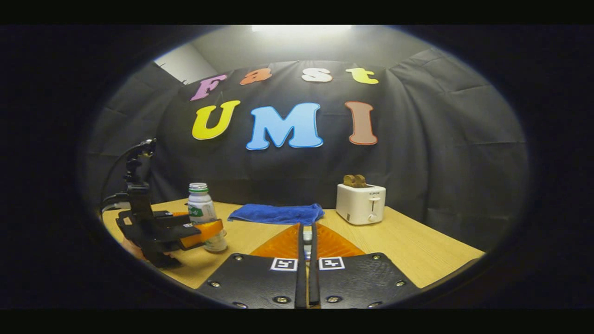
Q: From where the camera stands, is pixel (391, 181) or pixel (354, 219) closer?
A: Pixel (354, 219).
Q: Depth of pixel (248, 155) from the viewer? (Unit: millimetres) A rough figure will do.
A: About 688 mm.
Q: If you stretched a string from pixel (195, 151) straight to pixel (391, 181), how long would it be? (Unit: millimetres) A rough figure will do.
A: About 1189 mm.
